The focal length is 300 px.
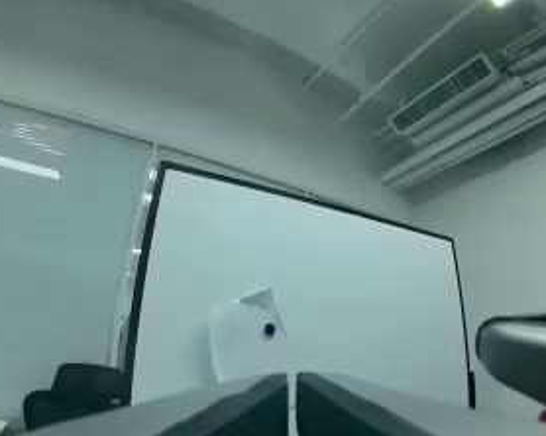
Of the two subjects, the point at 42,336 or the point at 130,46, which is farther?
the point at 130,46

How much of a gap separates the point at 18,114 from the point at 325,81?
228.9 centimetres

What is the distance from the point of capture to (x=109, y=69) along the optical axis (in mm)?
1661

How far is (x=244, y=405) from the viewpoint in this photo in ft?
0.267

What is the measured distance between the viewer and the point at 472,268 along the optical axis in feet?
7.276

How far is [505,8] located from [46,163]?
3.081 m

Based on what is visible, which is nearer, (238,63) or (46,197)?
(46,197)

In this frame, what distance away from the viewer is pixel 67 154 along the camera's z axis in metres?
1.417

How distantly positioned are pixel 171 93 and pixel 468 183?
8.462 ft

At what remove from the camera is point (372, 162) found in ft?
8.976

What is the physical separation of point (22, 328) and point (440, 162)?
3.009 m

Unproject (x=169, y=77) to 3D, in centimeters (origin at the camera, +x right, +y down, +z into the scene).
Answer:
(-70.3, -95.8, 187.1)

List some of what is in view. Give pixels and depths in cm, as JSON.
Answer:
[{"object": "whiteboard", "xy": [346, 283], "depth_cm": 83.5}, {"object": "small blue magnet", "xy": [270, 330], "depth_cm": 68.3}]

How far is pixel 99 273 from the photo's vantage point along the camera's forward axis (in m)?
1.336

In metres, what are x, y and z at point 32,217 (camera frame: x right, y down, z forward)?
(-1.179, -0.014, 1.236)

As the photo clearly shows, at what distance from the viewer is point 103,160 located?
1509 mm

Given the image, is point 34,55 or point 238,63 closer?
point 34,55

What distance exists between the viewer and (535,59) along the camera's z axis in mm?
1483
